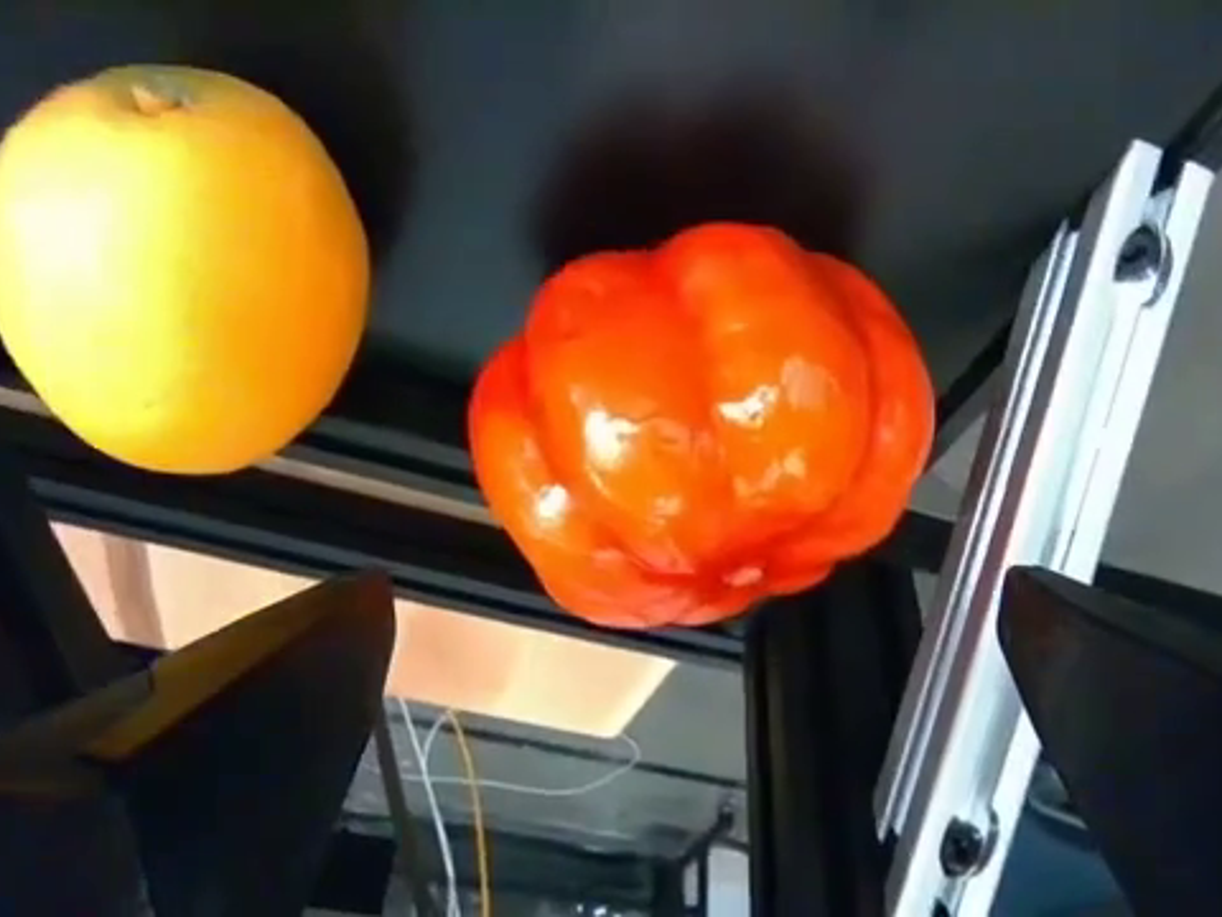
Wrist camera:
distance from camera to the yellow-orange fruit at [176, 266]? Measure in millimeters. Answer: 123 millimeters.
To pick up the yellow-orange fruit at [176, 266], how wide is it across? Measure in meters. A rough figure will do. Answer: Probably around 0.06 meters.
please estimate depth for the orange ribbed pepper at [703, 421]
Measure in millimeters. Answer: Maybe 127 millimeters.
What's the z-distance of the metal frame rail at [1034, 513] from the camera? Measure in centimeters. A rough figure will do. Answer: 14 centimeters.
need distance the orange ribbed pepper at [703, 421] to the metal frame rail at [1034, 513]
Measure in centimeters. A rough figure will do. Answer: I get 6 centimeters.
